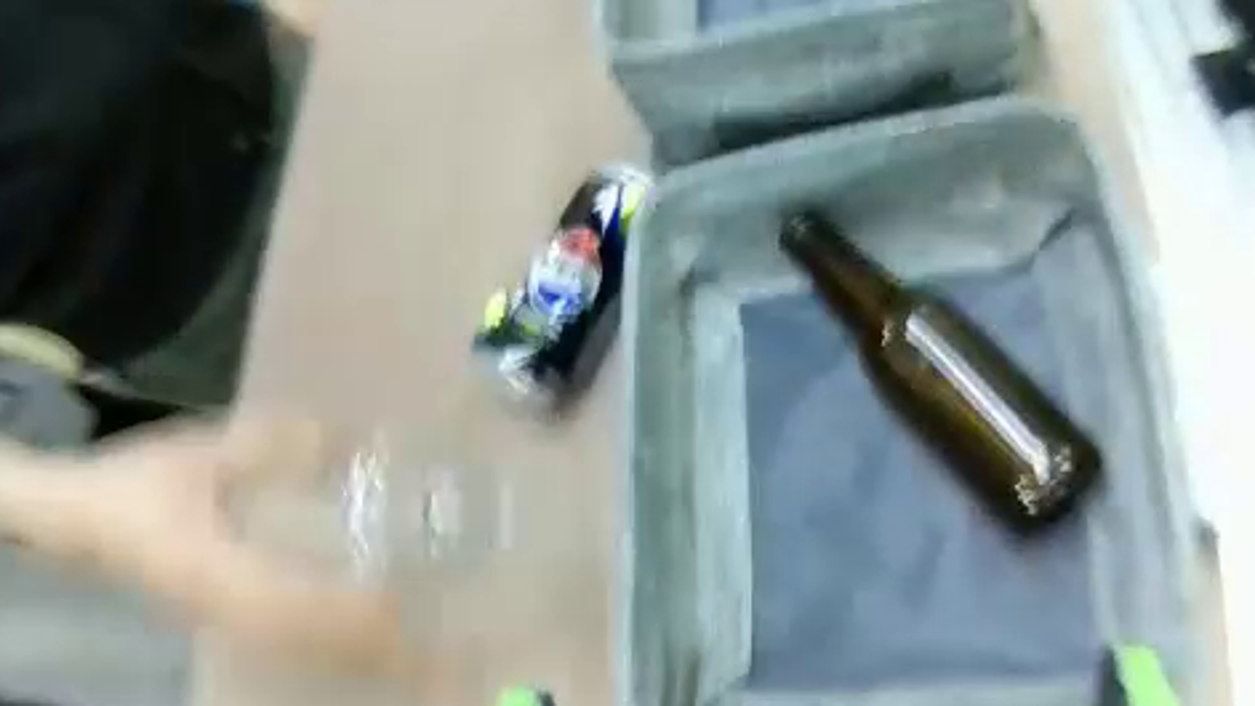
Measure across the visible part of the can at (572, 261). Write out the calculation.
Actual size ≈ 13.5 cm
Edge pixels: (515, 394), (613, 167)
Apparent size = √((613 - 515)² + (394 - 167)²) = 247 px
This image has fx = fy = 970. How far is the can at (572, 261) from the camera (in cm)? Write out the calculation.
Depth = focal length × actual size / apparent size = 970 × 13.5 / 247 = 53.0 cm
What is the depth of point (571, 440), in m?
0.511
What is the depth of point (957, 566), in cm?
41.6
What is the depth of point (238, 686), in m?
0.541
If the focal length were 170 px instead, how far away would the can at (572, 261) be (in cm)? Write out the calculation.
Depth = focal length × actual size / apparent size = 170 × 13.5 / 247 = 9.3 cm
